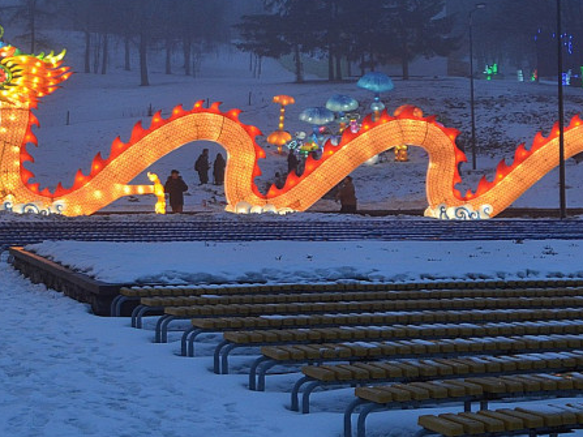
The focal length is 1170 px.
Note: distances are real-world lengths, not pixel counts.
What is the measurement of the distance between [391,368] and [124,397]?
2018mm

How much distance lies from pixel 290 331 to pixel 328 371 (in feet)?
7.33

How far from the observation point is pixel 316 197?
99.0ft

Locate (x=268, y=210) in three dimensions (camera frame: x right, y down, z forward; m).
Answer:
(-0.60, -0.21, 30.33)

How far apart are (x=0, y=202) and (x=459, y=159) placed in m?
11.8

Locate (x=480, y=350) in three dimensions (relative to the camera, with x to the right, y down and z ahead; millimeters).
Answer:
(1626, 1131, 10005)

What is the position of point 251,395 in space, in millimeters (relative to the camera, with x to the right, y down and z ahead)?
(-308, 1371, 9144)

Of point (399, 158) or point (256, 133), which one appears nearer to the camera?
point (256, 133)

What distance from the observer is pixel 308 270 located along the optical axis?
16.0 m

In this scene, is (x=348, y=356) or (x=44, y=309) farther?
(x=44, y=309)

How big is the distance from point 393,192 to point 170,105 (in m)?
22.6

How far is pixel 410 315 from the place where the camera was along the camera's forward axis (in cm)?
1225

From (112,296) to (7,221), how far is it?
16.2m

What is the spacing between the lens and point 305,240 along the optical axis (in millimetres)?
21066

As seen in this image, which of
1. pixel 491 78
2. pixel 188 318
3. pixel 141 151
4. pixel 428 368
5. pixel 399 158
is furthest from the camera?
pixel 491 78

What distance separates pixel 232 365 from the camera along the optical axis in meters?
10.5

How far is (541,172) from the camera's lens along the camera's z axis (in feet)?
98.4

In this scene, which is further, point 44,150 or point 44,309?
point 44,150

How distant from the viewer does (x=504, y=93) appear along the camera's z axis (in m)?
63.6

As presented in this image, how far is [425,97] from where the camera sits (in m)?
63.1

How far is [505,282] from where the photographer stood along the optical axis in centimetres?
1551

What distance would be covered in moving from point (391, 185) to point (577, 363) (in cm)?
3705

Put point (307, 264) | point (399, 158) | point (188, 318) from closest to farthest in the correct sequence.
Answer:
point (188, 318), point (307, 264), point (399, 158)
